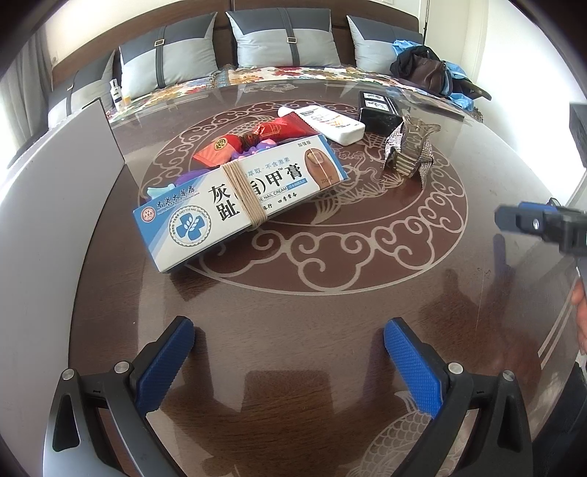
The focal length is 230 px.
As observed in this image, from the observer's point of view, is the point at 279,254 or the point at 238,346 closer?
the point at 238,346

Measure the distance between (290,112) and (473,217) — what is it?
239 millimetres

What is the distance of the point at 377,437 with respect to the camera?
3.09 inches

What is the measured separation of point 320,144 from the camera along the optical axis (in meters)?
0.150

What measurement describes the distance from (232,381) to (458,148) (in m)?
0.413

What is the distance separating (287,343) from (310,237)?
0.070 meters

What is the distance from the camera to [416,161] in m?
0.175

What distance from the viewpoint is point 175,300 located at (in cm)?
12.2

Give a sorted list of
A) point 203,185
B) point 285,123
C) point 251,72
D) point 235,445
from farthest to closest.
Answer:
point 251,72
point 285,123
point 203,185
point 235,445

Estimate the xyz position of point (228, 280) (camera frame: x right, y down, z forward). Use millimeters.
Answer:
(-35, 16, 130)

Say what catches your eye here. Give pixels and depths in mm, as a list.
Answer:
- silver rhinestone bow hair clip (409, 150): 177 mm
- red foil packet (256, 141): 189 mm
- white plastic tube (326, 122): 222 mm

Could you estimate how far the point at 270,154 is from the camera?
0.136 m

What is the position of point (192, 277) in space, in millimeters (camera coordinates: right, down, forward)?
(-59, 14, 131)

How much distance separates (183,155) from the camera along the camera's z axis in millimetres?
216

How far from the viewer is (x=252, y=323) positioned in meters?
0.116

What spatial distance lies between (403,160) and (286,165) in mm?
124

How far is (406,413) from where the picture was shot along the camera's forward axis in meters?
0.084

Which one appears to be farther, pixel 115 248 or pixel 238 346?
pixel 115 248
